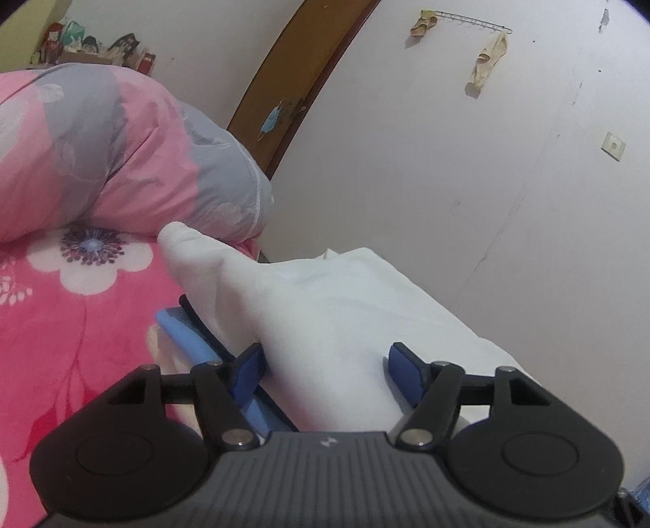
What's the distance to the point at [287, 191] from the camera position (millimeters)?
1709

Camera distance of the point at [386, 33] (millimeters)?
1229

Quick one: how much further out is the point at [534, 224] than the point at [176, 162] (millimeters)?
376

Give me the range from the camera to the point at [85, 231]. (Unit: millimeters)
402

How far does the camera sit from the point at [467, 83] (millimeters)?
972

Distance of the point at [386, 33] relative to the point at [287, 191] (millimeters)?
1114

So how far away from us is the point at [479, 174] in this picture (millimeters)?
979

